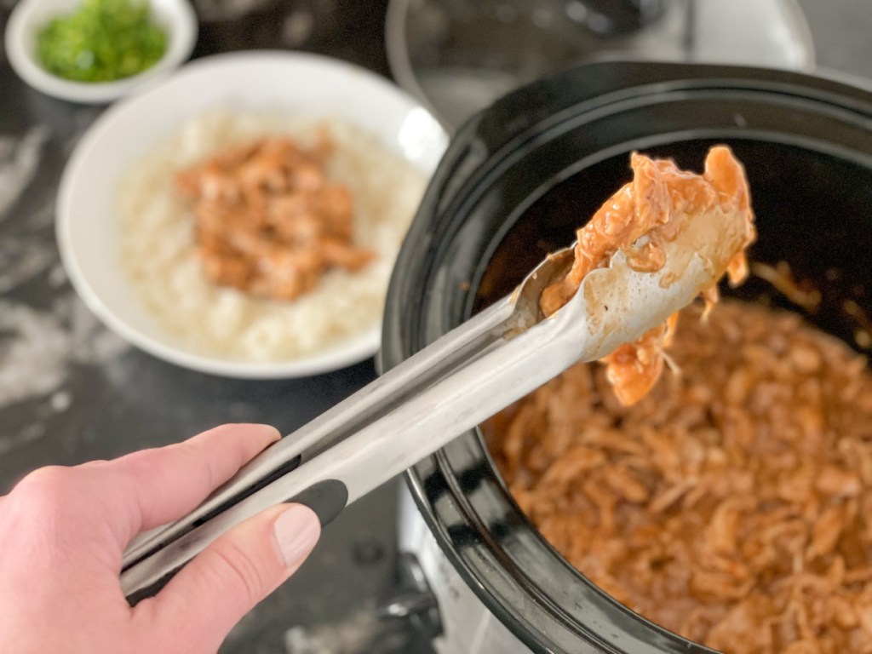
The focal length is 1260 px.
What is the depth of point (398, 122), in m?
0.77
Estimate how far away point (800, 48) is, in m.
0.75
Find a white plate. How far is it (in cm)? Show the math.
Pixel: (164, 118)
Opposite edges: (70, 278), (378, 77)
Apparent size = √((378 - 70)² + (278 - 77)²) = 368 px
True size ≈ 21.8 cm
Distance from the camera = focal length · true size / apparent size = 1260 · 21.8 / 368 = 74.6 cm
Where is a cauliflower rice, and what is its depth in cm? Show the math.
Pixel: (237, 309)
Opposite edges: (123, 261), (409, 222)
Apparent size = √((409 - 123)² + (261 - 222)²) = 289 px
True size ≈ 16.2 cm
Distance from the camera = focal length · true size / apparent size = 1260 · 16.2 / 289 = 70.6 cm
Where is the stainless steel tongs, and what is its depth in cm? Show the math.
Pixel: (439, 395)
Opposite edges: (121, 574), (731, 229)
Apparent size = √((731 - 121)² + (574 - 229)²) = 701 px
True size ≈ 23.0 cm
Distance from the camera = focal length · true size / apparent size = 1260 · 23.0 / 701 = 41.3 cm
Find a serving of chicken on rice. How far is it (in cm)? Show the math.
Pixel: (266, 232)
Opposite edges: (123, 251), (413, 212)
Apparent size = √((413 - 123)² + (251 - 212)²) = 293 px
True size ≈ 16.8 cm
Distance from the camera = focal length · true size / apparent size = 1260 · 16.8 / 293 = 72.2 cm
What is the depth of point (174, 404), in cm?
66.3
